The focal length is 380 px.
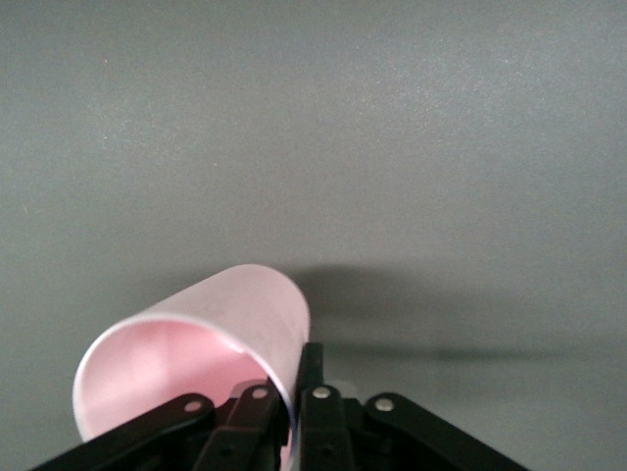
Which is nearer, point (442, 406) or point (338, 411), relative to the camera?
point (338, 411)

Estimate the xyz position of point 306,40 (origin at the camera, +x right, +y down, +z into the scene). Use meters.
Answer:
(-0.006, -0.111, 0.213)

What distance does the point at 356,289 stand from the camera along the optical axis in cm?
22.4

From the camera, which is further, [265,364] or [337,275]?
[337,275]

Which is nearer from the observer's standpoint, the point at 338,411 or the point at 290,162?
the point at 338,411

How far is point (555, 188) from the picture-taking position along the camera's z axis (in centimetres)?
20.1

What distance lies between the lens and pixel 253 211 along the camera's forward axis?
0.23 metres

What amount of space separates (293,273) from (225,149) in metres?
0.08

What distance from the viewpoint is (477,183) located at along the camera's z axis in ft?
0.68

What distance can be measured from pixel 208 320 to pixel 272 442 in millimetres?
53

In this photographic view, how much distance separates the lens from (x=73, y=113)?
0.790 feet

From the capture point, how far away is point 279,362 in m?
0.14

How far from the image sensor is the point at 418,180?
212 millimetres

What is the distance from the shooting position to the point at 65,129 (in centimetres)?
24.3

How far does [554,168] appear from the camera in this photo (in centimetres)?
20.0

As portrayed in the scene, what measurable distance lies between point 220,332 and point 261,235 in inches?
3.78

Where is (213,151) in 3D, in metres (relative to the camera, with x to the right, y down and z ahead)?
(-0.062, -0.051, 0.229)

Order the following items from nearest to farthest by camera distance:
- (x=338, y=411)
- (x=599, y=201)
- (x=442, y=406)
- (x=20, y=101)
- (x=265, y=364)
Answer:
(x=338, y=411), (x=265, y=364), (x=599, y=201), (x=442, y=406), (x=20, y=101)

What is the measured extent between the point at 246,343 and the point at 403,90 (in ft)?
0.51

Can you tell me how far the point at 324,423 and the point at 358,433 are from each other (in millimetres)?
15

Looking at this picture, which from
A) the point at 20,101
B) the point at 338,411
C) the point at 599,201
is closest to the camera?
the point at 338,411

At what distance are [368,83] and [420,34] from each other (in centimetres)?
3.7

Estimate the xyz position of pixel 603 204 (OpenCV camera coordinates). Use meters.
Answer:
(0.152, -0.017, 0.198)
